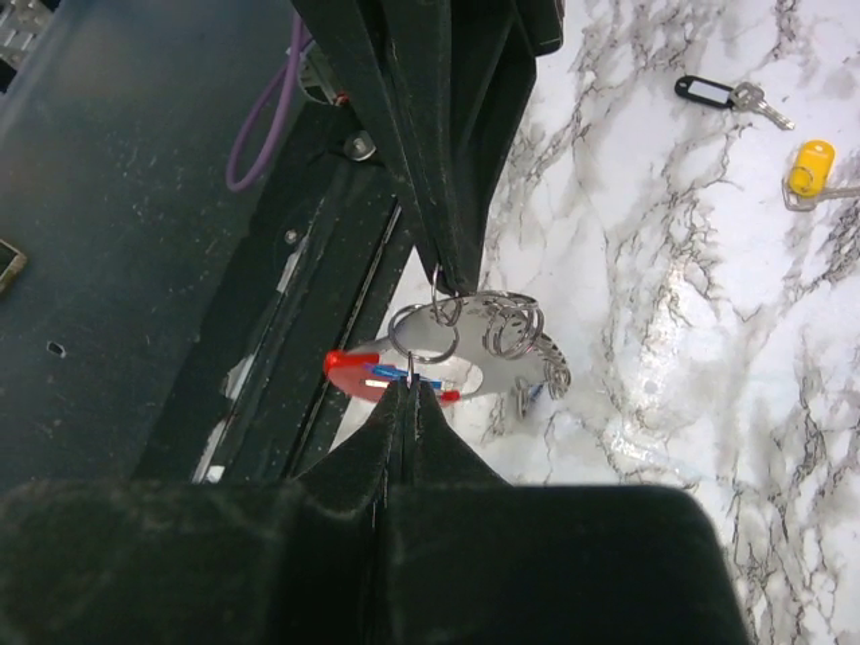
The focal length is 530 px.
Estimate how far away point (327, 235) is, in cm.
45.1
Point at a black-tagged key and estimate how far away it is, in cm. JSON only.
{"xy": [700, 90], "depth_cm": 41.4}
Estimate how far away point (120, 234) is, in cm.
50.1
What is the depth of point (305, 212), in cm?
46.1
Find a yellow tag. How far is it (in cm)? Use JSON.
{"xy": [808, 178], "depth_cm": 37.4}
